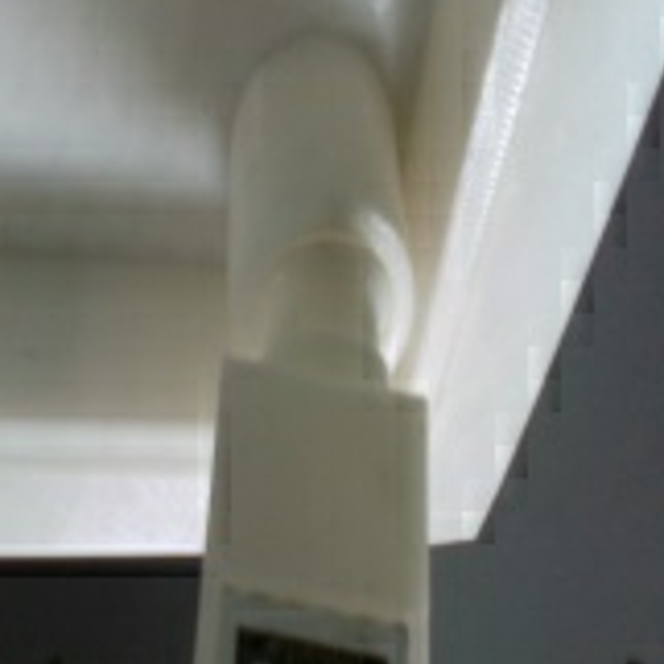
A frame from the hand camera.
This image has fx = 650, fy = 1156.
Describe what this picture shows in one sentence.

A blurry close-up shows a square-edged white piece with a dark patch on it, lined up with a rounded post in the corner of a rimmed white panel, with a dark grey background.

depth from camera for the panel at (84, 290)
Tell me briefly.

13.5 centimetres from the camera.

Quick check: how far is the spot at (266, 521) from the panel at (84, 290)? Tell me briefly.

6.6 centimetres or so.

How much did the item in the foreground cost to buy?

The photo can't tell its price.

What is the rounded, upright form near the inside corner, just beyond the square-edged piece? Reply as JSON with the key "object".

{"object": "cylindrical post"}

